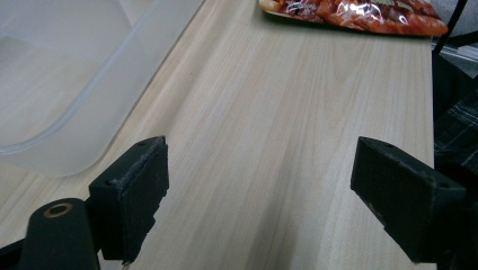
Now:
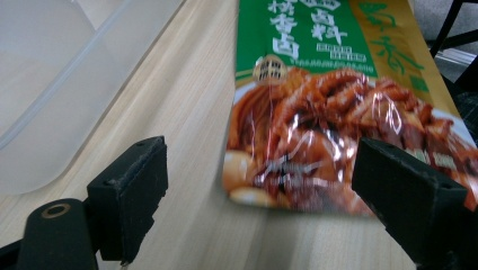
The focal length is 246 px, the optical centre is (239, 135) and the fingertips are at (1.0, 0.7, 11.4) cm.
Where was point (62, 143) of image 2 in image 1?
[100, 130]
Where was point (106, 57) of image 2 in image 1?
[140, 51]
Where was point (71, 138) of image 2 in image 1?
[108, 126]
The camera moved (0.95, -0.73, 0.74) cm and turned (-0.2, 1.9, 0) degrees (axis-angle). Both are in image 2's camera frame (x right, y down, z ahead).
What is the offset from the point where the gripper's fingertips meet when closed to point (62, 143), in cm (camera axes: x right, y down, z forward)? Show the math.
In image 1: (100, 130)
Lens distortion: small
With the camera's turn undone = (100, 130) rotated by (0.2, -1.9, 0) degrees = (89, 129)
Shift in x = 89 - 62 = 27 px
Pixels from centre = 89 - 239 = -150 px
Depth = (focal length × move right - pixels from centre × move ahead) / shift = (246 × 0.95 - (-150) × 0.74) / 27 = (233.7 - (-111)) / 27 = 344.7 / 27 = 12.8 cm
Right of the camera = (x - centre x) × depth / focal length = (62 - 239) × 12.8 / 246 = -9.2 cm
Down from the camera = (y - centre y) × depth / focal length = (143 - 135) × 12.8 / 246 = 0.4 cm
Offset = (right, down, depth) - fingertips = (-9.2, 0.4, 12.8) - (1.0, 0.7, 11.4) = (-10.2, -0.3, 1.4) cm
Between the fingers? no
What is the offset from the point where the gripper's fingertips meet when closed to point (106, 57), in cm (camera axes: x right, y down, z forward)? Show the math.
In image 1: (140, 51)
Lens distortion: small
With the camera's turn undone = (140, 51) rotated by (0.2, -1.9, 0) degrees = (130, 49)
Shift in x = 130 - 106 = 24 px
Pixels from centre = 130 - 239 = -109 px
Depth = (focal length × move right - pixels from centre × move ahead) / shift = (246 × 0.95 - (-109) × 0.74) / 24 = (233.7 - (-80.66)) / 24 = 314.36 / 24 = 13.1 cm
Right of the camera = (x - centre x) × depth / focal length = (106 - 239) × 13.1 / 246 = -7.1 cm
Down from the camera = (y - centre y) × depth / focal length = (57 - 135) × 13.1 / 246 = -4.2 cm
Offset = (right, down, depth) - fingertips = (-7.1, -4.2, 13.1) - (1.0, 0.7, 11.4) = (-8.1, -4.9, 1.7) cm
Between the fingers? no
